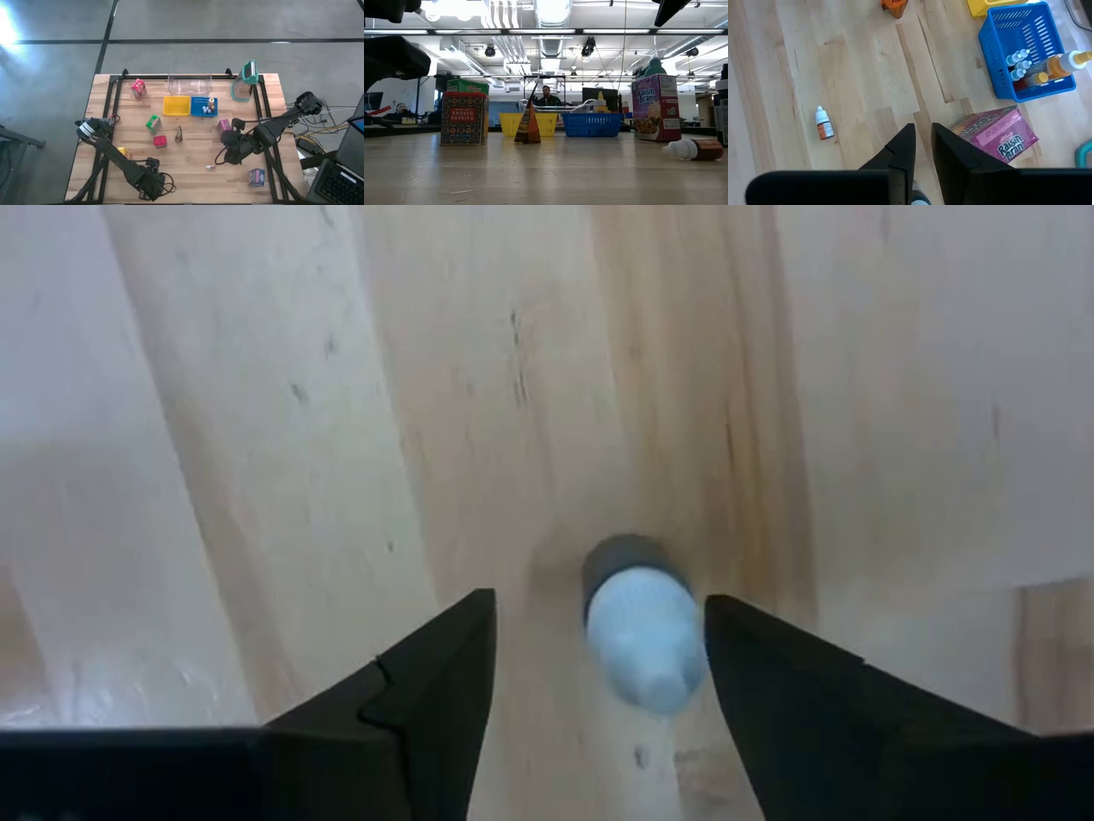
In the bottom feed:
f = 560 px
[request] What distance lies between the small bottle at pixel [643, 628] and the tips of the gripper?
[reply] 2.3 cm
